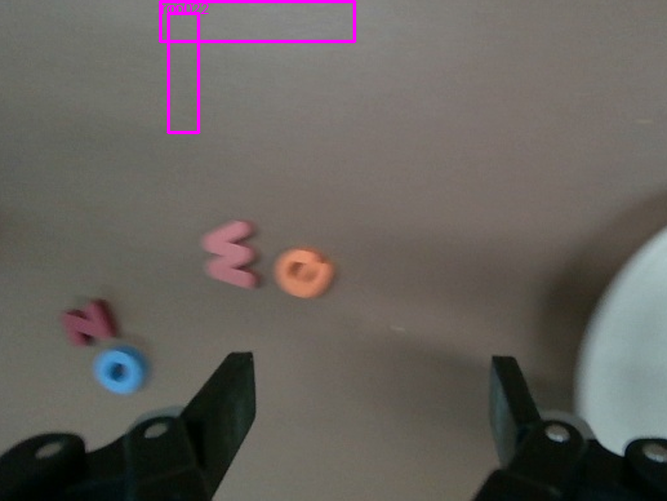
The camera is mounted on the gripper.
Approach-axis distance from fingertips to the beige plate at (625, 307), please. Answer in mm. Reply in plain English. The fingertips would come level with the beige plate at (625, 307) after a forward move of 72 mm.
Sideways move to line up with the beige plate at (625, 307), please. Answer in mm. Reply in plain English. Measured sideways from the fingers, the position of the beige plate at (625, 307) is 115 mm right.
